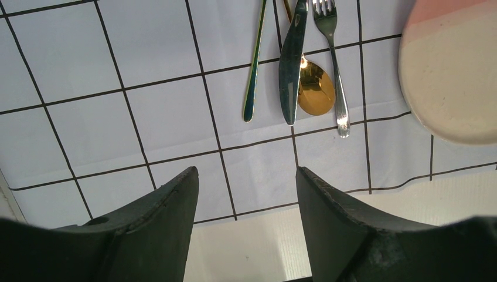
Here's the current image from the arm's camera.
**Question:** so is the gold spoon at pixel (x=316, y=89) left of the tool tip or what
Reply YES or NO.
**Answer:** NO

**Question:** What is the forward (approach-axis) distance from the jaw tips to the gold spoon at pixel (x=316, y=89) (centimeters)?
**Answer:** 11.7 cm or so.

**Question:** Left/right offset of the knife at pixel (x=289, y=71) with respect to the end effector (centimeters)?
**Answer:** I'd say 4.1 cm right.

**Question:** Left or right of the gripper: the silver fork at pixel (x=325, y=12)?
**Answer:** Going by the photo, right.

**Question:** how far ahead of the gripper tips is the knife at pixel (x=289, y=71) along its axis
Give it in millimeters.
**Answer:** About 130 mm, forward only.

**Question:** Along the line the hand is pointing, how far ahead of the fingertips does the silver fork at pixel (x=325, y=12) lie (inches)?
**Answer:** 6.7 in ahead.

